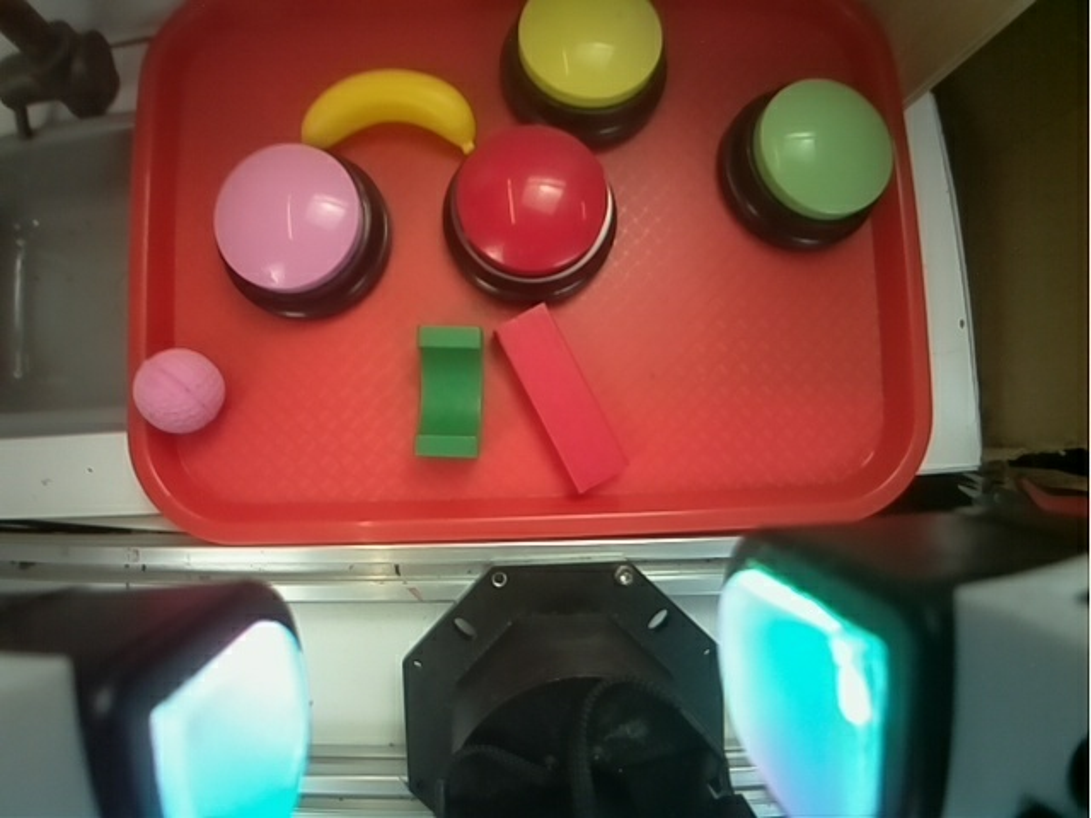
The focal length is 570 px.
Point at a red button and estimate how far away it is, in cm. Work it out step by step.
Pixel: (531, 198)
Endpoints: (450, 201), (611, 201)
Apparent size = 611 - 450 = 161 px
True size: about 7.5 cm
Depth = focal length * true size / apparent size = 570 * 7.5 / 161 = 26.6 cm
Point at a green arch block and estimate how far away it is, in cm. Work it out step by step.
Pixel: (450, 389)
Endpoints: (449, 457), (451, 326)
Apparent size = sqrt((451 - 449)^2 + (457 - 326)^2) = 131 px
True size: about 6.0 cm
Depth = focal length * true size / apparent size = 570 * 6.0 / 131 = 26.1 cm
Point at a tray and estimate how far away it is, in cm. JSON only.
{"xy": [767, 442], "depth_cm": 29.0}
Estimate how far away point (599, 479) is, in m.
0.272
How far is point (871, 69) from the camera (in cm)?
29.5
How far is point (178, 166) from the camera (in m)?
0.286
